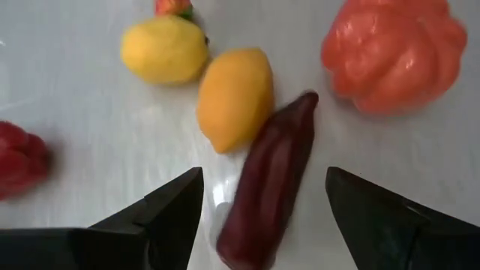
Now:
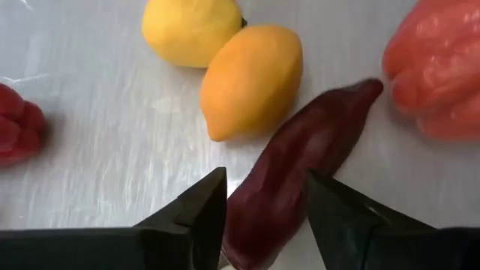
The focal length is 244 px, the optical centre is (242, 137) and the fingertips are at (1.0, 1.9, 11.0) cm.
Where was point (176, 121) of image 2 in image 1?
[163, 133]
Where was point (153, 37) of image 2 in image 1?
[132, 64]
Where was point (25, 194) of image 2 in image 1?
[40, 216]
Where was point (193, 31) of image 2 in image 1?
[166, 54]
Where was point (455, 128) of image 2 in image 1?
[377, 104]
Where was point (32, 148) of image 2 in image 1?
[39, 175]
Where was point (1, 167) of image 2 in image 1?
[17, 194]
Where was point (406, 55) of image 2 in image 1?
[334, 54]
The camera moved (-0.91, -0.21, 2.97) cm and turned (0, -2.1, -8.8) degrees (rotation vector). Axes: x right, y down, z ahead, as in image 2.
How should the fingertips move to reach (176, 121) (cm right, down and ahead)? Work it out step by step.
In image 1: (163, 133)
Lens distortion: small
Corrected for the turn = (163, 133) rotated by (0, 2.1, 8.8) degrees = (174, 122)
Parallax in x = 174 - 176 = -2 px, too small to triangulate
Depth: about 18.1 cm
Right of the camera = (x - centre x) * depth / focal length = (176 - 242) * 18.1 / 244 = -4.9 cm
Down from the camera = (y - centre y) * depth / focal length = (121 - 137) * 18.1 / 244 = -1.2 cm
From the fingertips = (right, down, depth) - fingertips = (-4.9, -1.2, 18.1) - (1.0, 1.9, 11.0) = (-5.9, -3.1, 7.1) cm
If I closed now, would that point be between the fingertips? no
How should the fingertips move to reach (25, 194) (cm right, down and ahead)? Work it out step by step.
In image 1: (40, 216)
Lens distortion: small
Corrected for the turn = (40, 216) rotated by (0, 2.1, 8.8) degrees = (45, 183)
Parallax in x = 45 - 25 = 20 px
Pixels from centre = 45 - 242 = -197 px
Depth = (focal length * move right - pixels from centre * move ahead) / parallax = (244 * (-0.91) - (-197) * 2.97) / 20 = (-222.04 - (-585.09)) / 20 = 363.05 / 20 = 18.2 cm
Right of the camera: about -16.5 cm
Down from the camera: about 4.3 cm
From the fingertips = (right, down, depth) - fingertips = (-16.5, 4.3, 18.2) - (1.0, 1.9, 11.0) = (-17.5, 2.4, 7.2) cm
If I closed now, would that point be between the fingertips? no
